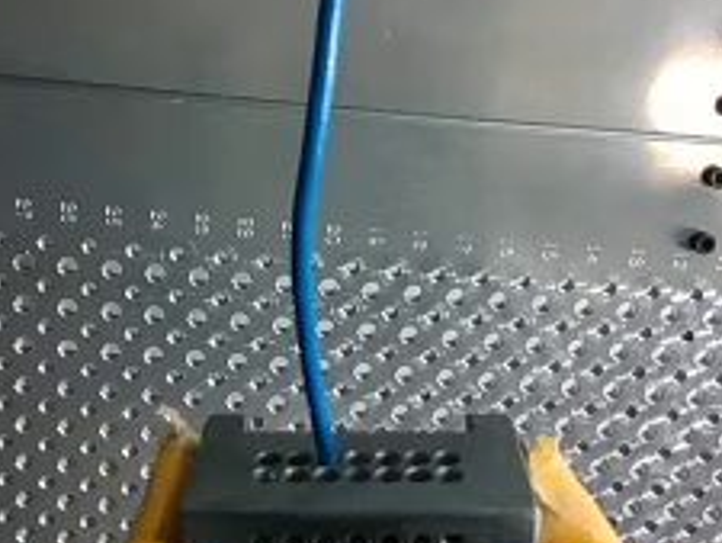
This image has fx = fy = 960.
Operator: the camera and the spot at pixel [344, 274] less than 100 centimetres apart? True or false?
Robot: true
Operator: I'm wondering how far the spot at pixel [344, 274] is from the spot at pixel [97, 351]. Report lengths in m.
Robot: about 0.122 metres
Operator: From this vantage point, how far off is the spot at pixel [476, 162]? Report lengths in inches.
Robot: about 17.1 inches
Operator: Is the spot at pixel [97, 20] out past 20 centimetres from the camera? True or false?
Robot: true
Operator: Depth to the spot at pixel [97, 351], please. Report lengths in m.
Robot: about 0.451 metres
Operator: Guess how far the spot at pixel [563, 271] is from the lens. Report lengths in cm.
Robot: about 44.8 centimetres
